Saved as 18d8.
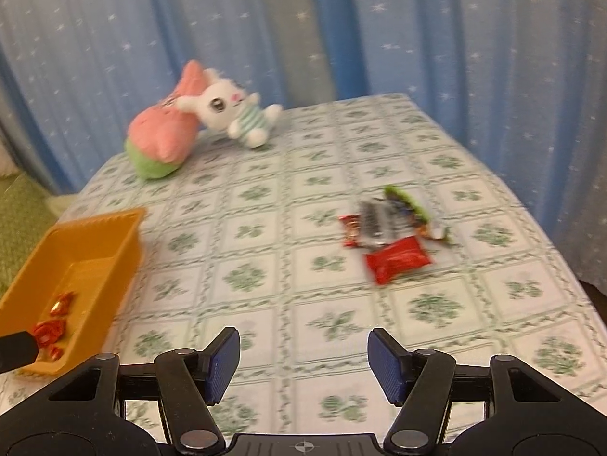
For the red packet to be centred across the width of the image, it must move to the left.
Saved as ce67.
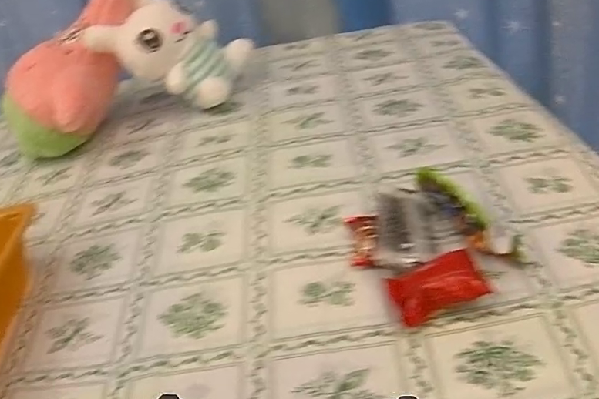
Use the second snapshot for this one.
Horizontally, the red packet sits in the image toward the right.
